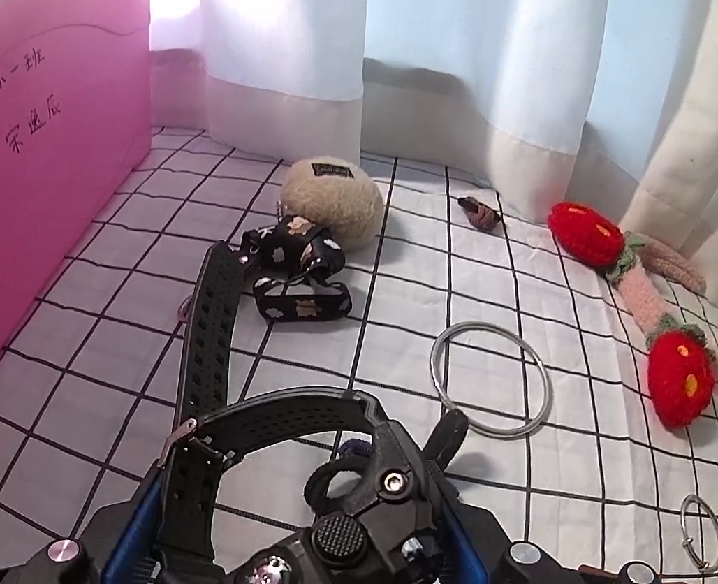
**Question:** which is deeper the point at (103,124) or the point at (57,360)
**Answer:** The point at (103,124).

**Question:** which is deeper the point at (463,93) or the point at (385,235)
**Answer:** The point at (463,93).

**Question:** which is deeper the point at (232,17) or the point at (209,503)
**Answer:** The point at (232,17).

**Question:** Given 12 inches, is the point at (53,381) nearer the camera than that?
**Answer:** Yes.

